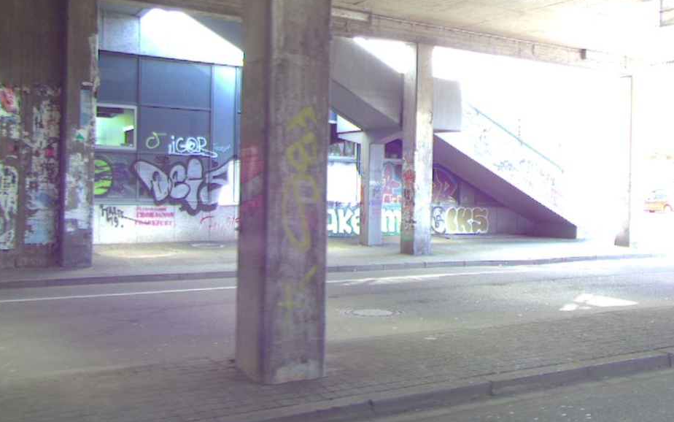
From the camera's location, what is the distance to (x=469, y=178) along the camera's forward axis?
20.5 meters

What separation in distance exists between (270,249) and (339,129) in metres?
13.4

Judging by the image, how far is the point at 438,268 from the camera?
42.3ft

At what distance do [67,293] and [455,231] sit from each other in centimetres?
1214

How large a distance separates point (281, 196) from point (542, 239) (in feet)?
49.1

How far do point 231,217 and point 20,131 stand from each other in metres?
8.06

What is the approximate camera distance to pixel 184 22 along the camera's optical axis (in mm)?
16503

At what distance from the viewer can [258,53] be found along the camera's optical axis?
486 centimetres

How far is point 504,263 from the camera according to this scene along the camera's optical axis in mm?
14036

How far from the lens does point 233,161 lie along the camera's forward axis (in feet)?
16.8

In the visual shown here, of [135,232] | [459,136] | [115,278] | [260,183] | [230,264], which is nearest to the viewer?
[260,183]

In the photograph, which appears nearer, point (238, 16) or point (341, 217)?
point (238, 16)

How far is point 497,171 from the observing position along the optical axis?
751 inches

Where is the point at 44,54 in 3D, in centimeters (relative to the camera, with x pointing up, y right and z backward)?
(249, -483, -1191)

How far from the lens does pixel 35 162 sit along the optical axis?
11.9 m

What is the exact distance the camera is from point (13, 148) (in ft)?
38.5

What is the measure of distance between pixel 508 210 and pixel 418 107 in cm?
749

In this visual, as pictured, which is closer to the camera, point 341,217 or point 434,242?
point 434,242

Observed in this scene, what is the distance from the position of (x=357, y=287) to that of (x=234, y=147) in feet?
18.2

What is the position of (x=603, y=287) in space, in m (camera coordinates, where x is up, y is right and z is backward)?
(-1.07, 3.91, -10.45)

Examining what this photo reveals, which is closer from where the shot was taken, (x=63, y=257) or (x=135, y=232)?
(x=63, y=257)

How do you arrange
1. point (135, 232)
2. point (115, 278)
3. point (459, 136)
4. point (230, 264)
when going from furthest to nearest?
point (459, 136)
point (135, 232)
point (115, 278)
point (230, 264)

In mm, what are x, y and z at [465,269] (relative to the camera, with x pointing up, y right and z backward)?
(-992, 2278, -12725)
